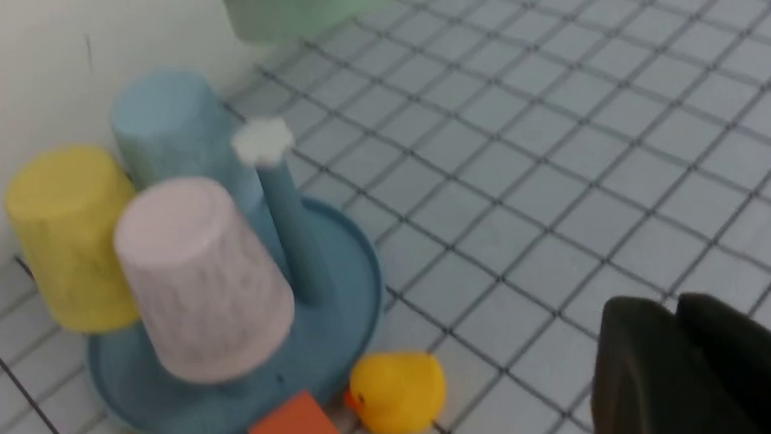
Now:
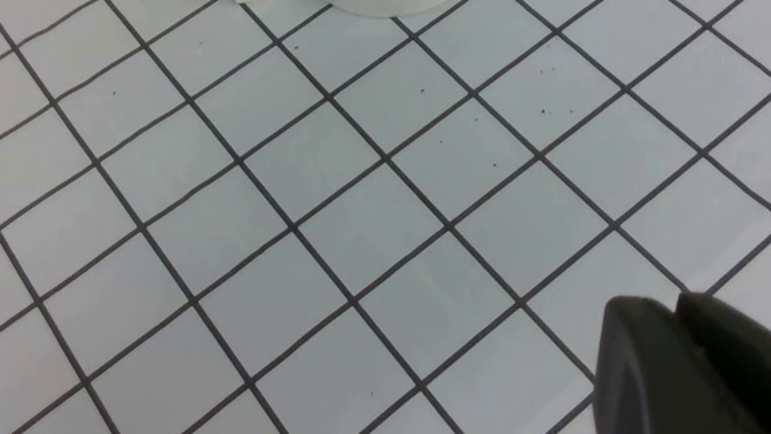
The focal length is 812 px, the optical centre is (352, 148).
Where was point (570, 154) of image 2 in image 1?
out of view
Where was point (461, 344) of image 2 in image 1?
out of view
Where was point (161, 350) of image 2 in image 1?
out of view
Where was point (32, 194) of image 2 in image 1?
out of view
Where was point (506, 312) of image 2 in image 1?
out of view
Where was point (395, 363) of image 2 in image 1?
out of view
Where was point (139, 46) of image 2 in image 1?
out of view
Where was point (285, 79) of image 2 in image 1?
out of view
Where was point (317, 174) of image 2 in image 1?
out of view
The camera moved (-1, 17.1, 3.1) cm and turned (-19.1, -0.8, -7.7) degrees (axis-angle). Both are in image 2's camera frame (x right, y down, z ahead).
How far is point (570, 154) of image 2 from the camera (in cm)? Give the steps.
Match in image 1: out of view, so can't triangulate
Depth by eye ≈ 33.3 cm
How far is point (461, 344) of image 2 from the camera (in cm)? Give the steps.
Match in image 1: out of view, so can't triangulate
Depth by eye ≈ 29.9 cm
